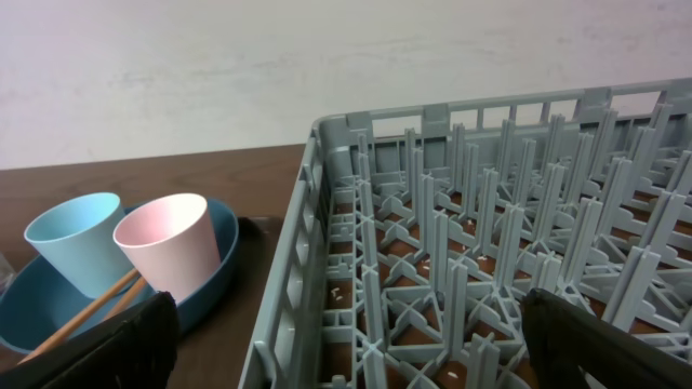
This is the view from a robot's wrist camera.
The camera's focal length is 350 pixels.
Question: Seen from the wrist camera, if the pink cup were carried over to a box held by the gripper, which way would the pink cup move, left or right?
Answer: Right

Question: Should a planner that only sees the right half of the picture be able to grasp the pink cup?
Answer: No

